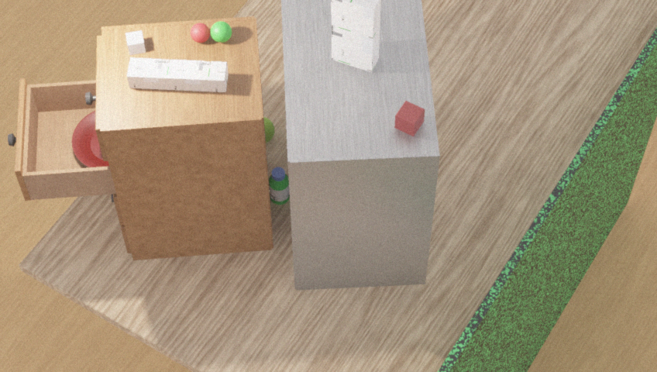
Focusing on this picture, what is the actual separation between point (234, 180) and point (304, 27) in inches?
13.69

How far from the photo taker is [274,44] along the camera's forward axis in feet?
10.93

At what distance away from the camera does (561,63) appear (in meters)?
3.29

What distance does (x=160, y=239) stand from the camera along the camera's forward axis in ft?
9.60

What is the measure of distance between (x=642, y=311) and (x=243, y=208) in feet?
5.26

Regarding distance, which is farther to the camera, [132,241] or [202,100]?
[132,241]

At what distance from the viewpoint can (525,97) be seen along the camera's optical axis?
3.24 metres

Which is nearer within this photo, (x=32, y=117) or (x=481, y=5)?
(x=32, y=117)

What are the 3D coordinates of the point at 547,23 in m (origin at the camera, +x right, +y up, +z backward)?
(0.554, 0.411, -3.364)

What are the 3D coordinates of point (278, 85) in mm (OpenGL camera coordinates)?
(-123, 246, -3259)

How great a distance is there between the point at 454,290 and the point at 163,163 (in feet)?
2.36

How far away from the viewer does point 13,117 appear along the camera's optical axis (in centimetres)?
436.1

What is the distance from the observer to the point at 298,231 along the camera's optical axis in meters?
2.74

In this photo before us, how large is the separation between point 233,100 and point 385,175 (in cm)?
33.4

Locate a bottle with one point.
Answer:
[279,186]

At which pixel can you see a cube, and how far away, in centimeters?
[409,118], 253.2 centimeters

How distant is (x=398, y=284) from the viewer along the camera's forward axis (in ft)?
9.67

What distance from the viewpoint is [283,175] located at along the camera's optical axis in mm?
2994

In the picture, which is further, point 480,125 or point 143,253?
point 480,125
